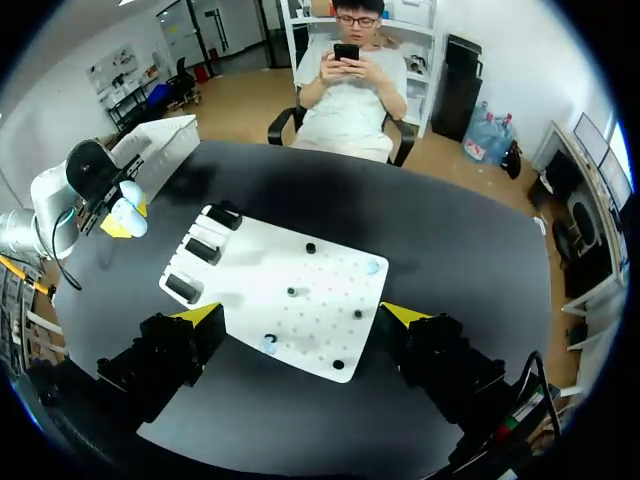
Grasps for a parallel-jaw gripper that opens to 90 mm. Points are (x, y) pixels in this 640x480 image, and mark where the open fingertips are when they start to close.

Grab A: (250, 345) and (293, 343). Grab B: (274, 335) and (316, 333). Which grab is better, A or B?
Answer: A

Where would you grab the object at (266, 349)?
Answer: [[257, 344], [284, 343]]

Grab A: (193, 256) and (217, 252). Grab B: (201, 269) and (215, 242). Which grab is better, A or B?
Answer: B

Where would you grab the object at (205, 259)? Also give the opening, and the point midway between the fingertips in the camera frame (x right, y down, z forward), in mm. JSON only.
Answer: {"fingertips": [[200, 268], [215, 243]], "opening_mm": 42, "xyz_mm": [-140, 32, 273]}

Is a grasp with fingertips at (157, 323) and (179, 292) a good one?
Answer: No

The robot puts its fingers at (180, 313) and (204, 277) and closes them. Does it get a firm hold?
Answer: Yes

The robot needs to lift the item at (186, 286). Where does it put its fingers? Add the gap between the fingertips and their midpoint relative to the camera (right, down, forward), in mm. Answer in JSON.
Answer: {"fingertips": [[181, 305], [194, 278]], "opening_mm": 43, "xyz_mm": [-164, 80, 248]}

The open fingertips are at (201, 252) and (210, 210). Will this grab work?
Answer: No

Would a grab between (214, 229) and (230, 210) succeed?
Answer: Yes

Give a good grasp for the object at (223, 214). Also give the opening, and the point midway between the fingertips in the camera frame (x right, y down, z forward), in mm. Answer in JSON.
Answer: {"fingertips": [[219, 232], [234, 209]], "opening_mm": 44, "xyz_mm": [-122, -18, 301]}

